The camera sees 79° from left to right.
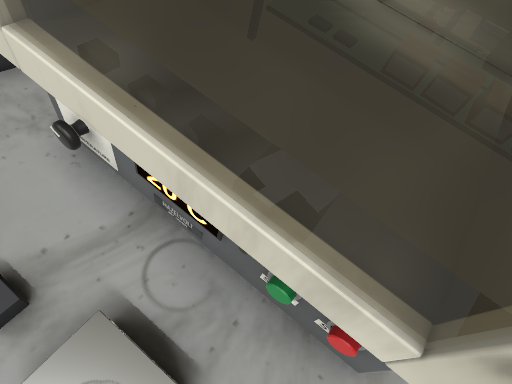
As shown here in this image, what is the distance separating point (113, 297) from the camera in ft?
0.878

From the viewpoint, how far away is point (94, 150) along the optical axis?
0.311 metres

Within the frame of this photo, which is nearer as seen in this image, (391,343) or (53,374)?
(391,343)

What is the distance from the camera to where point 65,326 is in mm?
249

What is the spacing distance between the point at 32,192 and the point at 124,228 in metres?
0.095

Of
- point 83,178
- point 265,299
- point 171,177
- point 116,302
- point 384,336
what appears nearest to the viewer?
point 384,336

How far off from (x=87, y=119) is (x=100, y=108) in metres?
0.031

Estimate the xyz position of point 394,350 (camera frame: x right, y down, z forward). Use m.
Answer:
(0.069, 0.079, 0.157)

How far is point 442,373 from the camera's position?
0.144 metres

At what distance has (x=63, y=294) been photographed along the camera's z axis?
0.261 m

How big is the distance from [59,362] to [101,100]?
0.560ft

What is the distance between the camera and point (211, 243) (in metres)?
0.280

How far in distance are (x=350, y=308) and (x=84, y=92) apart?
7.62 inches

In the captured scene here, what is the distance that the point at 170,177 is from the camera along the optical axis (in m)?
0.188

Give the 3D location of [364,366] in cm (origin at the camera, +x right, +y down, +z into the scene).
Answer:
(8.6, 13.8, 24.7)

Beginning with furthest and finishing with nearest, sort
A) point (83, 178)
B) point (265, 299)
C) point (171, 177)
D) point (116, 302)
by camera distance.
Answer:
1. point (83, 178)
2. point (265, 299)
3. point (116, 302)
4. point (171, 177)

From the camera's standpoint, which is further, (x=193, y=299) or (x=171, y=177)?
(x=193, y=299)

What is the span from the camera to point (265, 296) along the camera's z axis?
11.63 inches

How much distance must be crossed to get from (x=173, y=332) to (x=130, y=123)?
0.583 ft

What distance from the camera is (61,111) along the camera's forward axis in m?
0.297

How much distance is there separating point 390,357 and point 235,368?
0.142 m

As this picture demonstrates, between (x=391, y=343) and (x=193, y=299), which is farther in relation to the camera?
(x=193, y=299)

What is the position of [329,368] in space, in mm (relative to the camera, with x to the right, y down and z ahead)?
(64, 154, 274)
